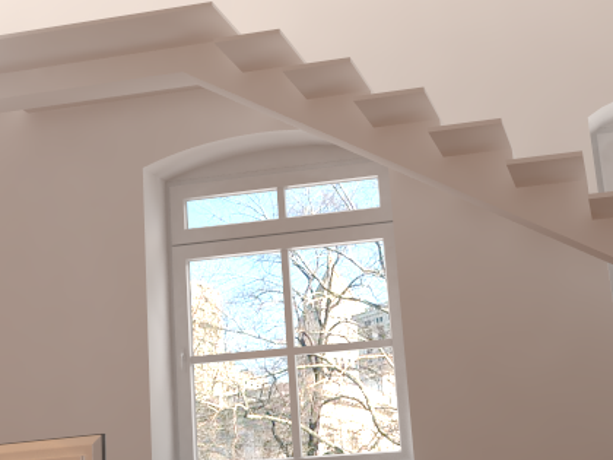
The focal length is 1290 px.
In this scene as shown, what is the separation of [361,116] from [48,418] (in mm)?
2299

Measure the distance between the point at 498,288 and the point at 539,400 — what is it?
1.80 feet

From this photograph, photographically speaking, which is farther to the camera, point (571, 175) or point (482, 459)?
point (482, 459)

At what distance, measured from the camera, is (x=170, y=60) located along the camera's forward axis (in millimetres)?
6142

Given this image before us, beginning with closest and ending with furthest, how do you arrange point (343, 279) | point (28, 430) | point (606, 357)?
point (606, 357), point (28, 430), point (343, 279)

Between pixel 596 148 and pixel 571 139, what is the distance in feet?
1.21

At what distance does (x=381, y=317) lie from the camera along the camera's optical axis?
8507 millimetres

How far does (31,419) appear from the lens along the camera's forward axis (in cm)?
671

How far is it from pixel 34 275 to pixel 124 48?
1.44m

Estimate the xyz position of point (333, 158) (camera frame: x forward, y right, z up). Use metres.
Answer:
(6.93, 0.14, 0.38)

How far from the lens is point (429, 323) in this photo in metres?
6.31

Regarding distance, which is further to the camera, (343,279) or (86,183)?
(343,279)

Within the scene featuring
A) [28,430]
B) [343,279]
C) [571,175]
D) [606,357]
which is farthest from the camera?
[343,279]

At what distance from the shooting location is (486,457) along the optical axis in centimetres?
614

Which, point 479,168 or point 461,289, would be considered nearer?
point 479,168

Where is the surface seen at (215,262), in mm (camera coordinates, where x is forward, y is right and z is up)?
(8843, -621, -215)

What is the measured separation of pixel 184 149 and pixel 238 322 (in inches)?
87.6

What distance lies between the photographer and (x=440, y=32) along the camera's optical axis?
6549 mm

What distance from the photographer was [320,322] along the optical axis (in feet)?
28.2

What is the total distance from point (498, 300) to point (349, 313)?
241 centimetres

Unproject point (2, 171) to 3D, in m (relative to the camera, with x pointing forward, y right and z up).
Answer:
(7.00, -1.66, 0.32)

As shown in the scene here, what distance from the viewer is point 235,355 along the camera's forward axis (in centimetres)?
686

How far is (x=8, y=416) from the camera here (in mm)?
6740
